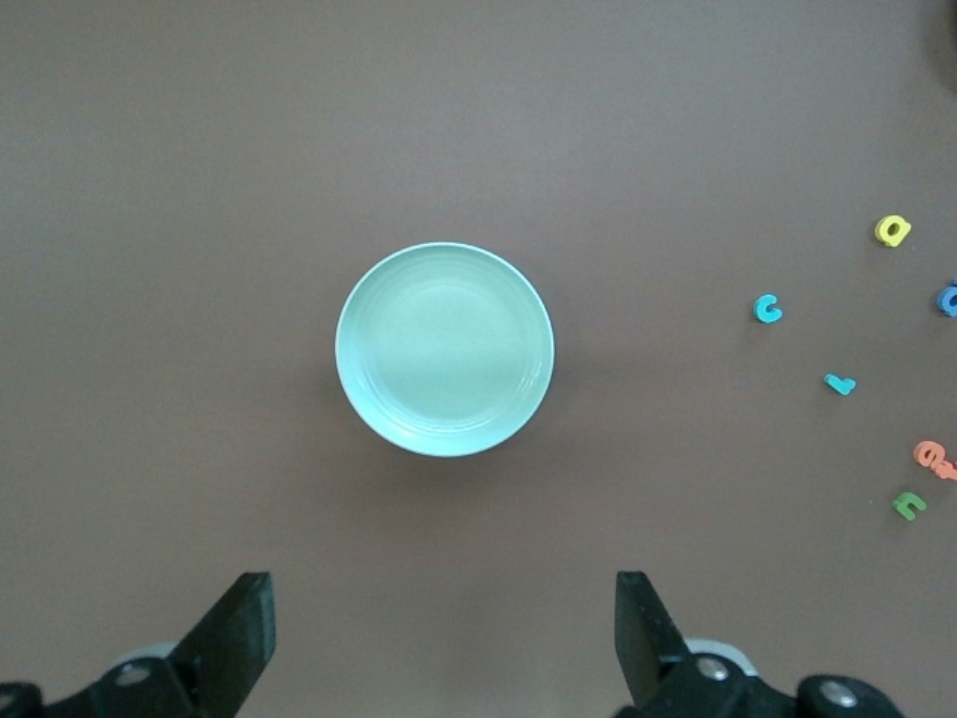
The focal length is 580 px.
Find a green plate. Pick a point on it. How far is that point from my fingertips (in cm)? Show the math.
Where the fingertips would meet: pixel (446, 584), depth ≈ 16.4 cm
Green plate: pixel (443, 335), depth ≈ 54.0 cm
Forward = object depth − fingertip depth = 54.0 − 16.4 = 37.6 cm
Right of the fingertips ≈ -2.7 cm
Down from the fingertips ≈ -9.0 cm
Distance = √(forward² + right² + down²) = √(37.6² + (-2.7)² + (-9.0)²) = 38.8 cm
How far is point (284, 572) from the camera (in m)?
0.59
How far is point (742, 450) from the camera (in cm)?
56.9
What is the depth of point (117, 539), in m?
0.59
